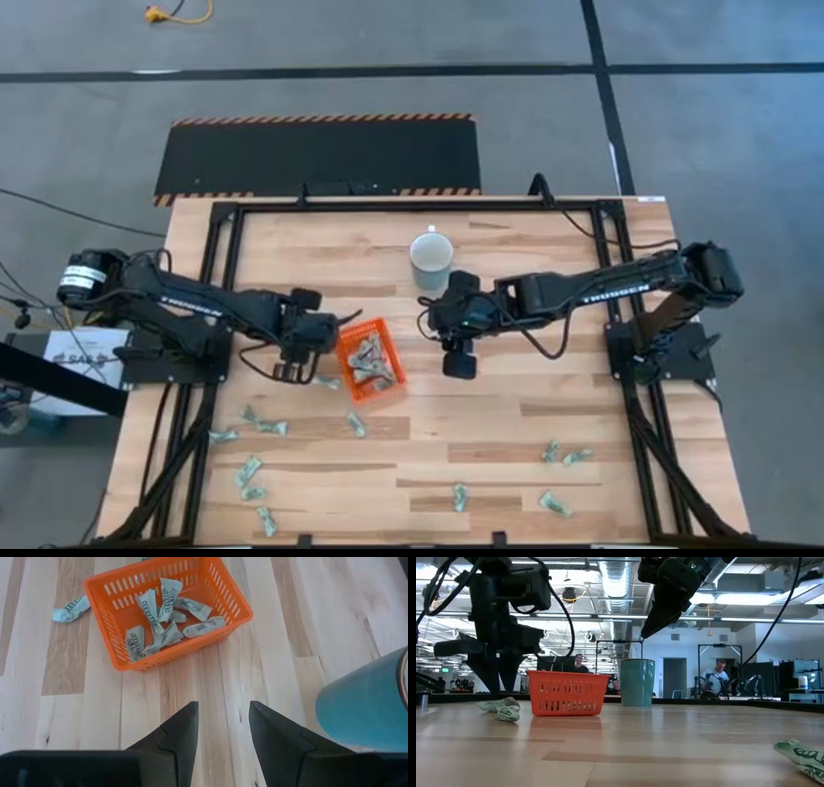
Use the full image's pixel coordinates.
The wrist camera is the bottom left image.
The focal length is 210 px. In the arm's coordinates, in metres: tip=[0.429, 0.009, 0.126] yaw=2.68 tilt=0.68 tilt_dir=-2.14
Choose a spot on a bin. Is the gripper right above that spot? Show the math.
Bin: pixel (168, 611)
Going straight down, the gripper lands at: (203, 725)
Offset right in the picture ≈ -0.047 m
Offset up in the picture ≈ 0.132 m
Picture right, in the arm's axes = (cos(yaw), sin(yaw)) = (cos(2.68), sin(2.68)) = (-0.895, 0.445)
Picture up, in the arm's axes = (-sin(yaw), cos(yaw)) = (-0.445, -0.895)
Move = offset right × picture right + offset up × picture up = -0.047 × (-0.895, 0.445) + 0.132 × (-0.445, -0.895) = (-0.017, -0.139) m
New position = tip + move = (0.429, 0.009) + (-0.017, -0.139) = (0.412, -0.130) m
Length of the move = √((-0.017)² + (-0.139)²) = 0.140 m
Lined up (within 0.02 m)? 0.140 ≥ 0.02, so no
